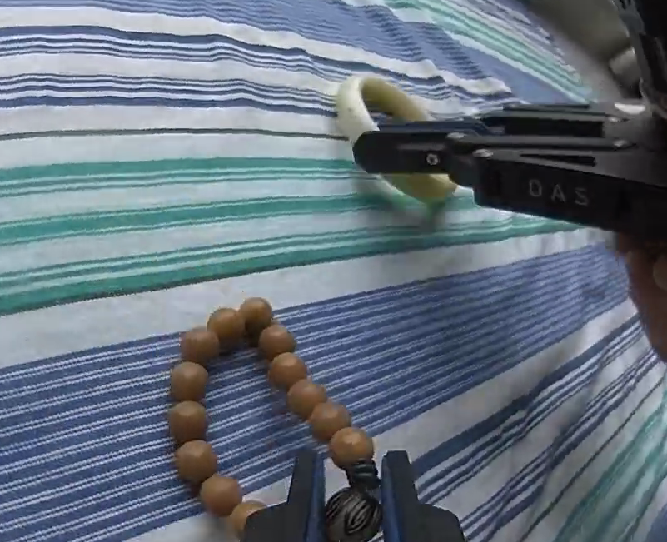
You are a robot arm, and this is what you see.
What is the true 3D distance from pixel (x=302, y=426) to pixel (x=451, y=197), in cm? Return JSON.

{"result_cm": 16.2}

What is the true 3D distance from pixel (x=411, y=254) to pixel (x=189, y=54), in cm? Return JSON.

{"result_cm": 13.3}

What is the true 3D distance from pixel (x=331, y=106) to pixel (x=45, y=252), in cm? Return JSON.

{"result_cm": 15.8}

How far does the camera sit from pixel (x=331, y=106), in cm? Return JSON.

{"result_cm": 24.6}

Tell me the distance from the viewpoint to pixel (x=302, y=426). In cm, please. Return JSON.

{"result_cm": 15.8}

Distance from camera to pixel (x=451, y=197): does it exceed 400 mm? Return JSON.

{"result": false}

